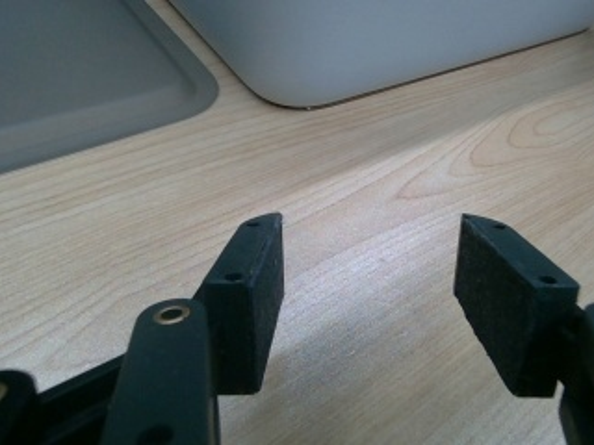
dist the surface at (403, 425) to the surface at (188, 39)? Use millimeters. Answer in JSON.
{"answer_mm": 221}
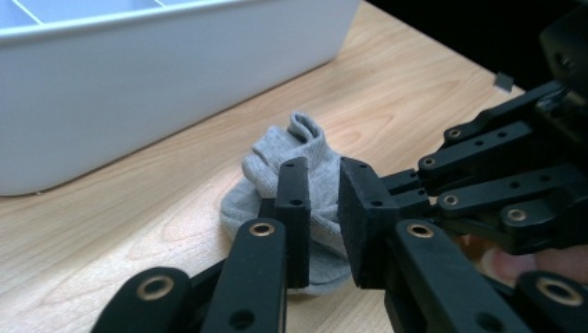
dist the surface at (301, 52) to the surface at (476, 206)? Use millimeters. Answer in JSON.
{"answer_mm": 176}
